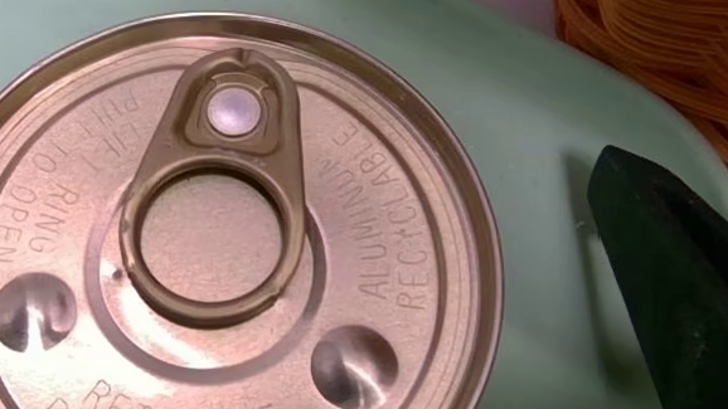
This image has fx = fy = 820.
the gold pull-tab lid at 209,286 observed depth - 8.9 centimeters
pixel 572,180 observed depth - 15.3 centimeters
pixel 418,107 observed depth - 10.4 centimeters
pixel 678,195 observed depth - 11.3 centimeters
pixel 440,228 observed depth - 9.8 centimeters
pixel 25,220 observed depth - 9.0 centimeters
